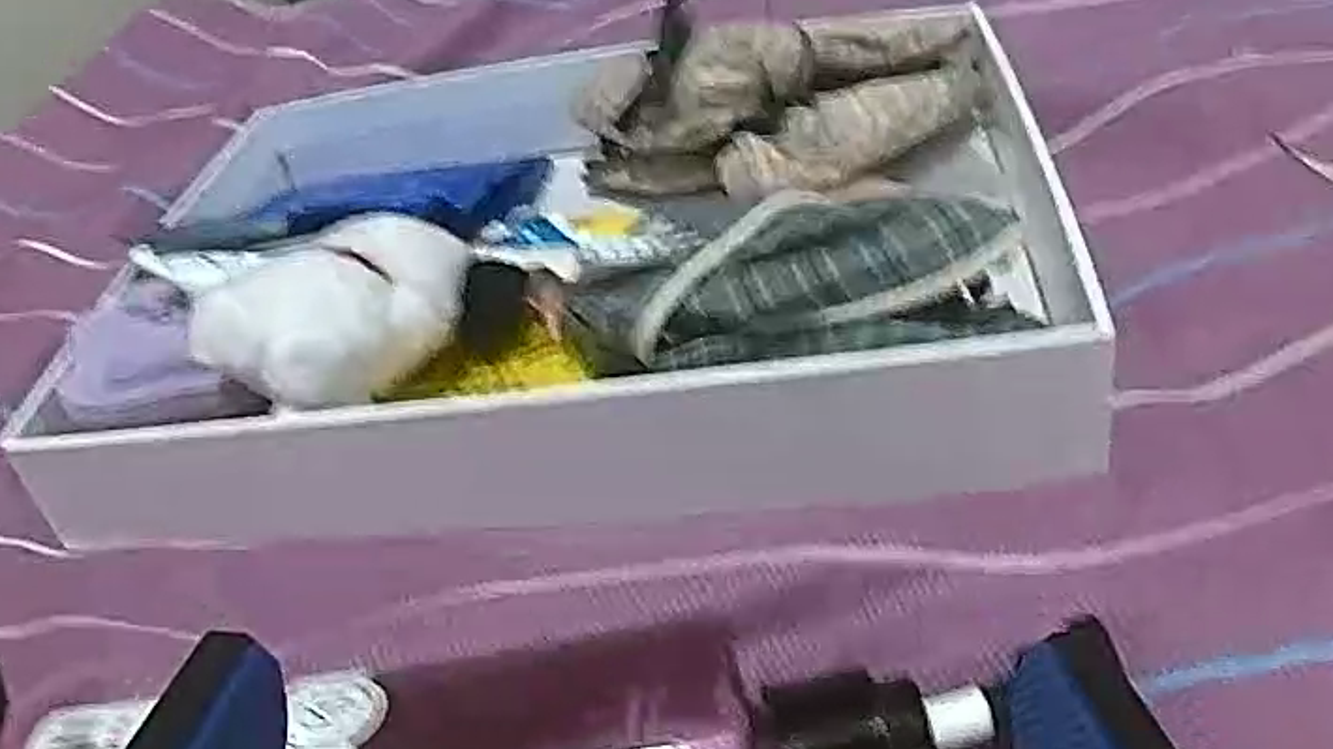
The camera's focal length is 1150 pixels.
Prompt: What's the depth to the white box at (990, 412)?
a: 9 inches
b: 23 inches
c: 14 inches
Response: a

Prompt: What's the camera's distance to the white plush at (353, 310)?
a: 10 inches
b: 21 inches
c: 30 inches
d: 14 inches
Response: a

